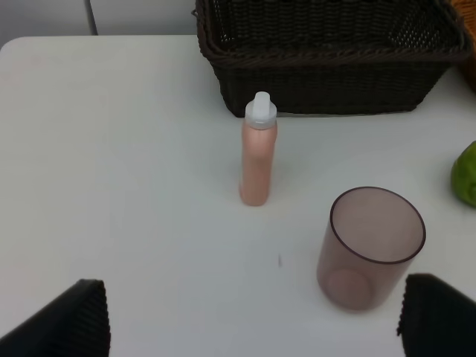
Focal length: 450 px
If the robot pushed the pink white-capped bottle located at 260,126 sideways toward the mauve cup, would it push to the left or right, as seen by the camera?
right

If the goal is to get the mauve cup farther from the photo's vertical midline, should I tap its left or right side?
left

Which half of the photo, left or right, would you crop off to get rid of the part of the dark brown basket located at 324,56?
right

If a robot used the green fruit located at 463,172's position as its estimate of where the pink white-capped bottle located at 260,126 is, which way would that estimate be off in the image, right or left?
right

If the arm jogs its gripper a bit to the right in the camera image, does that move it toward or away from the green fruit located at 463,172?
toward

